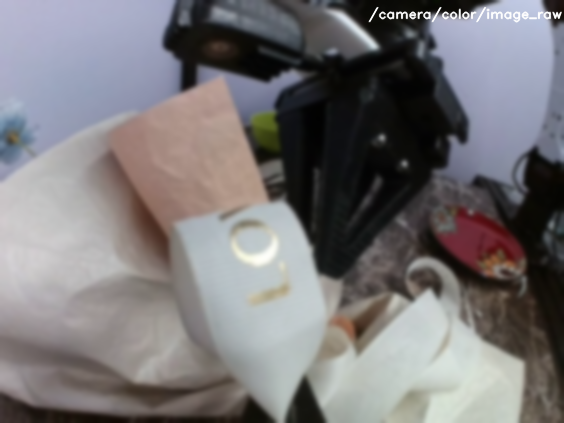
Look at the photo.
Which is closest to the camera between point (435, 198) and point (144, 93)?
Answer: Point (435, 198)
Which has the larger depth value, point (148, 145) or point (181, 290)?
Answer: Point (148, 145)
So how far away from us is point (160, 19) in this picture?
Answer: About 0.546 meters
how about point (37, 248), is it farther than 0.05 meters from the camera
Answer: Yes
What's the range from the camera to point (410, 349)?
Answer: About 0.112 meters
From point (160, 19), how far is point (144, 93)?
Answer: About 0.176 meters
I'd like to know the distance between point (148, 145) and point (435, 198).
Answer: About 0.475 meters
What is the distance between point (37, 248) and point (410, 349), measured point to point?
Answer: About 0.171 meters
